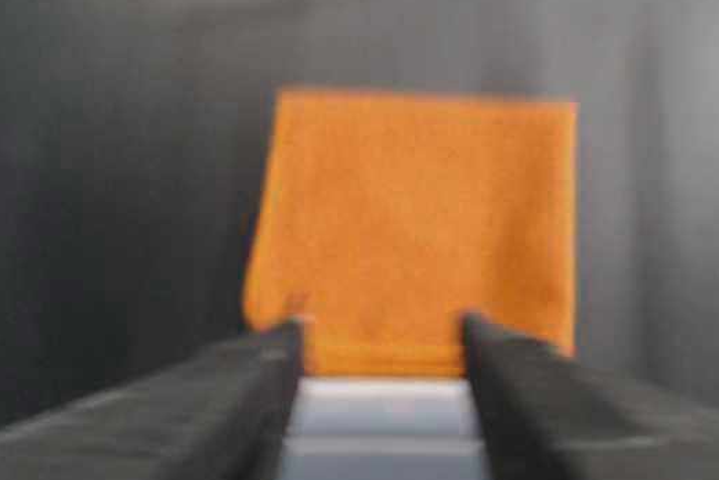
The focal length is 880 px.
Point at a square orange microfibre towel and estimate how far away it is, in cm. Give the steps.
Location: (416, 208)
Endpoints: (255, 231), (573, 236)
Size in pixels = sqrt((573 - 255)^2 + (236 - 231)^2) = 318 px
True size ≈ 16.2 cm
Depth = focal length * true size / size in pixels = 880 * 16.2 / 318 = 44.8 cm
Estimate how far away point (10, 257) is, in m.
0.451
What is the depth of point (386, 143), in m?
0.468
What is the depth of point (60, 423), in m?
0.101
